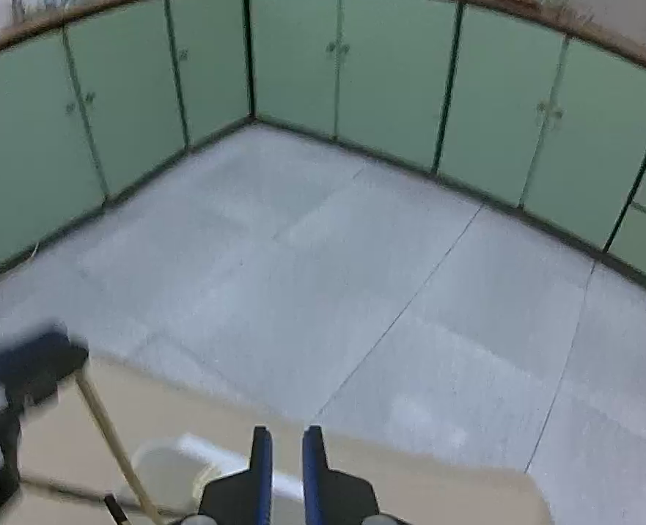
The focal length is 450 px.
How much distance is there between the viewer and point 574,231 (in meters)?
1.475

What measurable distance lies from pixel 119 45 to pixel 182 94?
1.257 ft

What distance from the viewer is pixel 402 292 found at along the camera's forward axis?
1300 millimetres

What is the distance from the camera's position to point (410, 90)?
5.187 feet

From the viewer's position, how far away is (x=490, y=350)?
1148 mm

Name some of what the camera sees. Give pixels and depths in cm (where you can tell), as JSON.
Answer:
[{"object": "holder", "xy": [163, 464], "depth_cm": 27.8}, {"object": "wooden chopstick", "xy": [119, 460]}, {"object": "tan cardboard-covered table", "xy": [465, 512], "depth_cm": 35.9}]

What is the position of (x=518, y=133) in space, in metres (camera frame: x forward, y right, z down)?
(1.427, 0.680, -0.466)

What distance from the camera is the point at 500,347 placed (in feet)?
3.803

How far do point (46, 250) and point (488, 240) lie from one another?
5.143ft

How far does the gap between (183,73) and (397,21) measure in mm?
839

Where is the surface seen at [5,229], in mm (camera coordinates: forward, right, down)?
(1221, -1039, -149)

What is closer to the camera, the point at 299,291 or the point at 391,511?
the point at 391,511

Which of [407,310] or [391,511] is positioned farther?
[407,310]

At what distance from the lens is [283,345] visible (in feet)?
3.714

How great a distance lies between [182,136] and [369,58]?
81.4cm

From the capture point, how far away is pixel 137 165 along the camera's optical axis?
1608 millimetres

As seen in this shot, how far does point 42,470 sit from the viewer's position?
1.177 ft

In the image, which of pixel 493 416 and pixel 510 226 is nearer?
pixel 493 416
